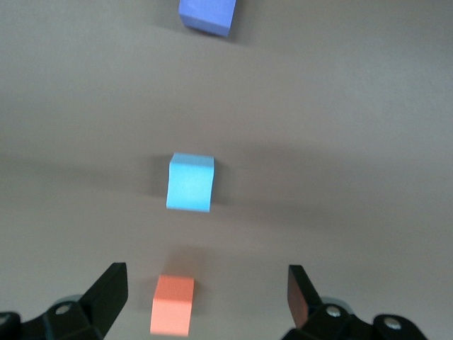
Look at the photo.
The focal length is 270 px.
What forward distance along the gripper's axis separates the fingertips from the orange block at (x=173, y=295) (cm)? Format: JSON
=> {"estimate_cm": 25.4}
Is the blue block at (x=208, y=15) less than 67 cm from the gripper's fingertips? Format: JSON
=> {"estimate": true}
What about the sky-blue block at (x=191, y=171), within 30 cm of the jaw tips? Format: JSON
=> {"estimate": true}
Lining up with the orange block at (x=173, y=295) — what's the left/right and up/down move for the gripper (cm)? Format: JSON Use signs: + is right and down.
=> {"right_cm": -7.4, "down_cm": 16.9}
